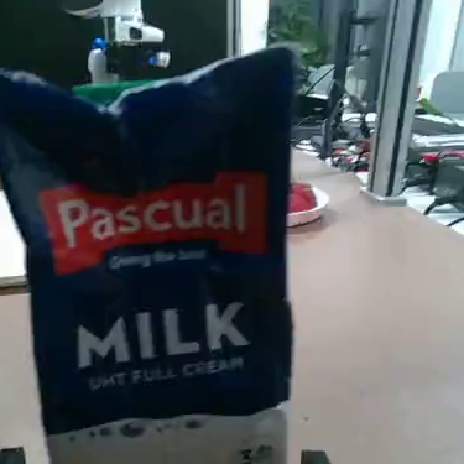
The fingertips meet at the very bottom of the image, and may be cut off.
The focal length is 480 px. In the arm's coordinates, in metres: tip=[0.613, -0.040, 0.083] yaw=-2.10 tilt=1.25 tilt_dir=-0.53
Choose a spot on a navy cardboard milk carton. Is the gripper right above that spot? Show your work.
Navy cardboard milk carton: pixel (154, 300)
Where the gripper would land: (167, 455)
Error right in the picture ≈ -0.001 m
Error up in the picture ≈ -0.012 m (as if seen from straight overhead; perspective puts the point's pixel above the landing spot)
Picture right, in the arm's axes = (cos(yaw), sin(yaw)) = (cos(-2.10), sin(-2.10)) = (-0.505, -0.863)
Picture up, in the arm's axes = (-sin(yaw), cos(yaw)) = (0.863, -0.505)
Move = error right × picture right + error up × picture up = -0.001 × (-0.505, -0.863) + (-0.012) × (0.863, -0.505) = (-0.010, 0.007) m
New position = tip + move = (0.613, -0.040) + (-0.010, 0.007) = (0.603, -0.033) m
Distance to move = √((-0.010)² + 0.007²) = 0.012 m
Lined up (within 0.02 m)? 0.012 < 0.02, so yes
